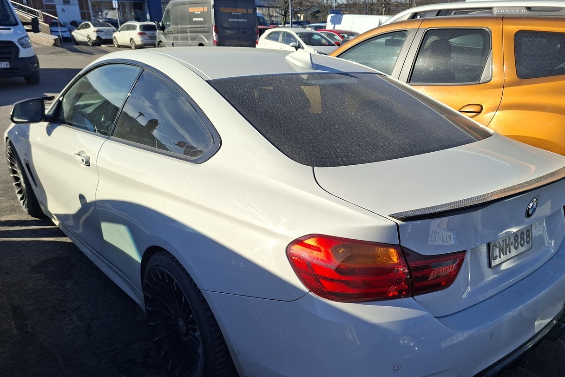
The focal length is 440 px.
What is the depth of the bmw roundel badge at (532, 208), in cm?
149.8
